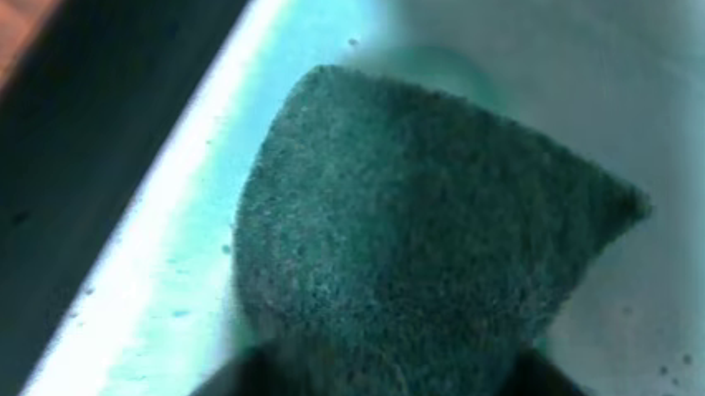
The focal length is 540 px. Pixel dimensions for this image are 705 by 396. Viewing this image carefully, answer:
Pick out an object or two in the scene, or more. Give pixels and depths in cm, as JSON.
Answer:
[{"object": "dark green sponge", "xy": [404, 236], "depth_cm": 8.8}]

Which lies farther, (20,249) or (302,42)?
(302,42)

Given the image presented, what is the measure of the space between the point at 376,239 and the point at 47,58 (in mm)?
56

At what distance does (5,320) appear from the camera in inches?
3.73

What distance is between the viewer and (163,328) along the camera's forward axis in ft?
0.351

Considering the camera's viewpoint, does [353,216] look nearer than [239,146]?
Yes

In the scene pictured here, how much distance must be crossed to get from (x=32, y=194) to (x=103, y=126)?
0.016 meters

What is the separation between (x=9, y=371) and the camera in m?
0.100

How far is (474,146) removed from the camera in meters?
0.092

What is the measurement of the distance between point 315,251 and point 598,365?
2.45 inches

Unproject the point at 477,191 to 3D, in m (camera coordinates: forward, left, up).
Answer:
(0.090, -0.021, 0.001)

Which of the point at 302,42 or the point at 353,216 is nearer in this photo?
the point at 353,216

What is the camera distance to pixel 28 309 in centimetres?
9.8

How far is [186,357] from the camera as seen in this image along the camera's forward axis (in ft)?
0.347

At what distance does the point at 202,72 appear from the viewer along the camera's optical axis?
11.4cm

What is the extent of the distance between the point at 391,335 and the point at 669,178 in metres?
0.073

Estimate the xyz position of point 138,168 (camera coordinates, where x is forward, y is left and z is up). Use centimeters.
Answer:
(10.9, 4.2, 0.6)

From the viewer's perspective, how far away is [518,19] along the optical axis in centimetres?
11.9
